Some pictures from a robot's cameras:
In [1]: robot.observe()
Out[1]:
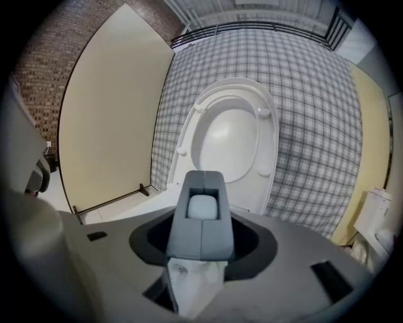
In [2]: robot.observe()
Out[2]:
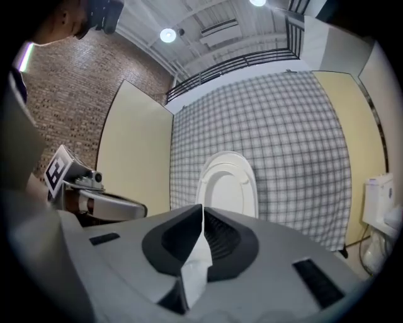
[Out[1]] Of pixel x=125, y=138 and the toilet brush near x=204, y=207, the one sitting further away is pixel x=125, y=138.
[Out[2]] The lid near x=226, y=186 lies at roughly 566 millimeters from the camera.
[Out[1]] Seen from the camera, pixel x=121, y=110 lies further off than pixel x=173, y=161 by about 231 millimeters.
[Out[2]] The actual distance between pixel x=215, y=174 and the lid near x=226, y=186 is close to 108 millimeters.
